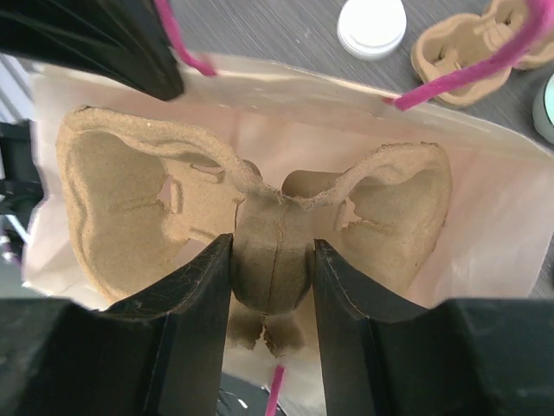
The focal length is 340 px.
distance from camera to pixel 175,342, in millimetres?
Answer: It's 64 millimetres away.
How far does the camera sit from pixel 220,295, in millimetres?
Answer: Maybe 111 millimetres.
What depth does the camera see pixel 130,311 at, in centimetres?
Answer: I'd estimate 7.0 centimetres.
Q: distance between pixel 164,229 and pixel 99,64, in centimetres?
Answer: ~8.5 centimetres
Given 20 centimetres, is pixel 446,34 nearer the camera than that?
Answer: No
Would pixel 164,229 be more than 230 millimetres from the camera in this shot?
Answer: No
